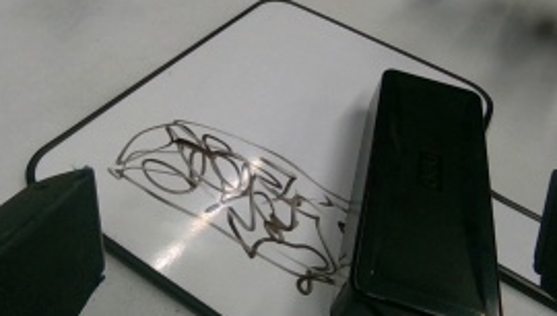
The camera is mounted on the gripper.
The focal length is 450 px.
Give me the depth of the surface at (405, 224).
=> 6.1in
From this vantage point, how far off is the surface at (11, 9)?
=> 10.2in
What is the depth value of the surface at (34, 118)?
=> 8.1in
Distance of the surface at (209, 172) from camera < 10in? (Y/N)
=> Y
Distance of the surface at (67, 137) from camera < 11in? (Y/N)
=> Y
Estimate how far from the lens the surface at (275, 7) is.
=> 11.8in
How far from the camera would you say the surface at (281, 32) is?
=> 11.0in
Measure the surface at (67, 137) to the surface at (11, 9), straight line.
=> 4.7in
